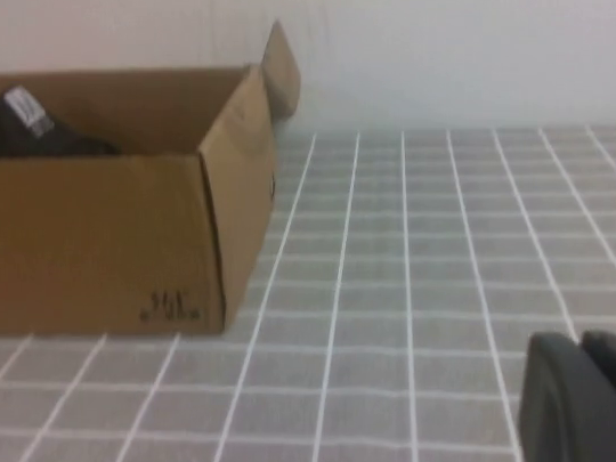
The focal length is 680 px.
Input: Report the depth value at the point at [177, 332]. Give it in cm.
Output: around 43.3 cm
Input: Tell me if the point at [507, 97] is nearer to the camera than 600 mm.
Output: no
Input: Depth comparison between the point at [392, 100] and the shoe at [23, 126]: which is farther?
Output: the point at [392, 100]
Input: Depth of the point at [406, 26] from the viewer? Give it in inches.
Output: around 28.4 in
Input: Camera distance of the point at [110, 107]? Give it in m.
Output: around 0.581 m
